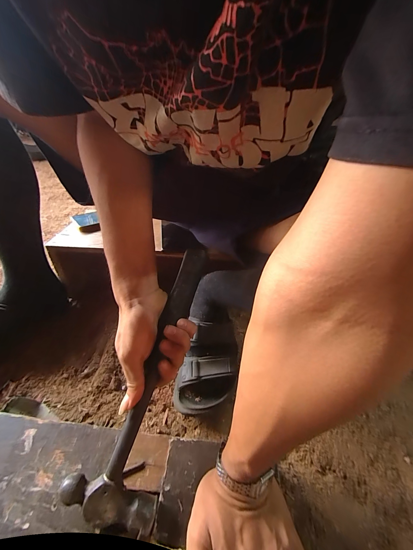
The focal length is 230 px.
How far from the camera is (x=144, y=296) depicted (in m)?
0.280

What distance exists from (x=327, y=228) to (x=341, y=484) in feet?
1.304

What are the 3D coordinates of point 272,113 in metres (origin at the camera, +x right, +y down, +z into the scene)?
(0.051, -0.126, 0.182)

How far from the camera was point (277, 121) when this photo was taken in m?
0.185

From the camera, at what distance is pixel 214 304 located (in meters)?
0.432

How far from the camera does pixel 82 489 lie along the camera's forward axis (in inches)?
9.31

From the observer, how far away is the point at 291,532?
0.229 metres

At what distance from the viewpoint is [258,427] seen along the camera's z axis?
168 mm

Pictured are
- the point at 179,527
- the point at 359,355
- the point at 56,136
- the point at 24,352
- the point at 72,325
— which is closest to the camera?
the point at 359,355

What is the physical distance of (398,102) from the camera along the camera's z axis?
0.076 m

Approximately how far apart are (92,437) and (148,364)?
0.132m

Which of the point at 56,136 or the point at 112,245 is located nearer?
the point at 112,245

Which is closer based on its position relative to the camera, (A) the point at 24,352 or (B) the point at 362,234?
(B) the point at 362,234

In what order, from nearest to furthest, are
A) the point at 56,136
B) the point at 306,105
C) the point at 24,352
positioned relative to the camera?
1. the point at 306,105
2. the point at 56,136
3. the point at 24,352

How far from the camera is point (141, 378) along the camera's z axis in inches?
10.22

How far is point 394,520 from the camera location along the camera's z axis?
0.928 ft

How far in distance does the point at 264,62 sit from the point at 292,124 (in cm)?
4.8

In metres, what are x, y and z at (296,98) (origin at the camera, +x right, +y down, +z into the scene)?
(0.064, -0.126, 0.166)

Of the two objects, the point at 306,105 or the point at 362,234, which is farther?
the point at 306,105

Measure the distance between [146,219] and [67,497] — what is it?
30.9 cm

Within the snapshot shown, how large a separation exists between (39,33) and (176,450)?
423mm

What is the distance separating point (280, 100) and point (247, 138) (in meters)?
0.041

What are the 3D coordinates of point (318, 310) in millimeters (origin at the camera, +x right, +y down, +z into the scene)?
(53, 17, 111)
